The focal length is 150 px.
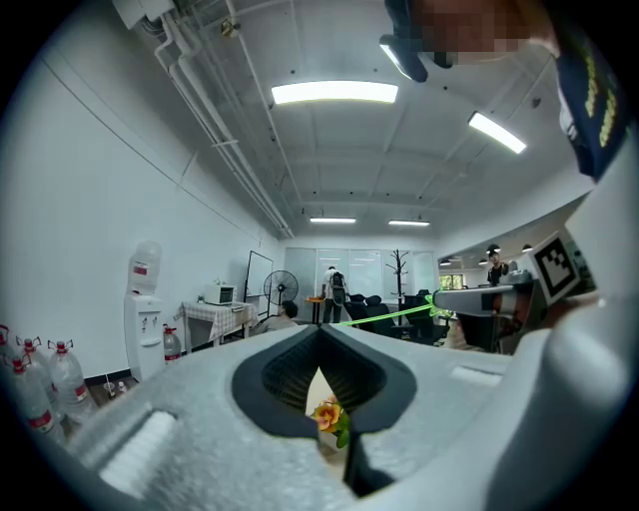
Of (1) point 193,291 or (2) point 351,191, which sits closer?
(1) point 193,291

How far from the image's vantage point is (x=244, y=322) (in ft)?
6.517

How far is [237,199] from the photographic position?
261.1 centimetres

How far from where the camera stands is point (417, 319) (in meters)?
1.736

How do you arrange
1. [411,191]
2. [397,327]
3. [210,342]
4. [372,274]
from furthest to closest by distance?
1. [372,274]
2. [411,191]
3. [210,342]
4. [397,327]

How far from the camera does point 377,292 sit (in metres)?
4.523

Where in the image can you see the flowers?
(327, 413)

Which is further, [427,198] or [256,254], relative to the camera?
[427,198]

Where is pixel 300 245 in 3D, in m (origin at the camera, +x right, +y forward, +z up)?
(-0.663, 5.037, 0.259)

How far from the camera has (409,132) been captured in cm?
207.8

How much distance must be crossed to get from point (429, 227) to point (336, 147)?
4.549 metres

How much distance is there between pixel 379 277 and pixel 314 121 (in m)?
4.459

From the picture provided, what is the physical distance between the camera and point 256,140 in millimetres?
1975

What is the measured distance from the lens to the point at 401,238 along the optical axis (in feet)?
15.971

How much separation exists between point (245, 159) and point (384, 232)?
4606 mm

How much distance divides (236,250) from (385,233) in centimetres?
454.0

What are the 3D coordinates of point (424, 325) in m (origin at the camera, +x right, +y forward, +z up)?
(1.402, 1.663, -0.980)

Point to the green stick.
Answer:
[389, 315]

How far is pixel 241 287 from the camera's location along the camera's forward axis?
9.270 ft
